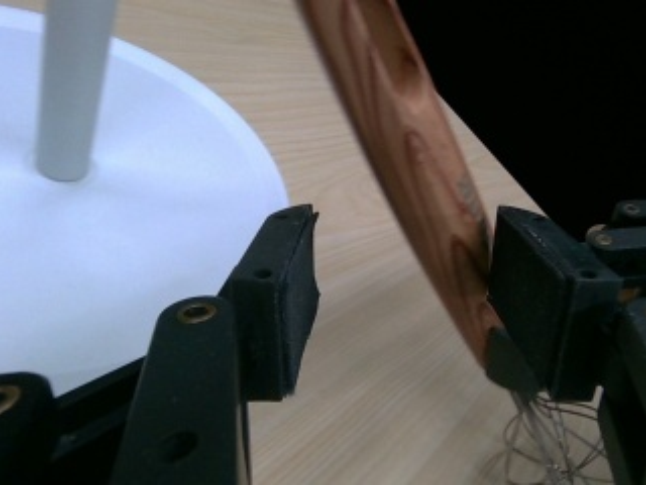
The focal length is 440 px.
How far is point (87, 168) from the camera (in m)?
0.19
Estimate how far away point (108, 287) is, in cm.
16.6
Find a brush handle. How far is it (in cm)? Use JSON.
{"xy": [358, 31], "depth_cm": 10.4}
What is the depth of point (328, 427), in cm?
19.2
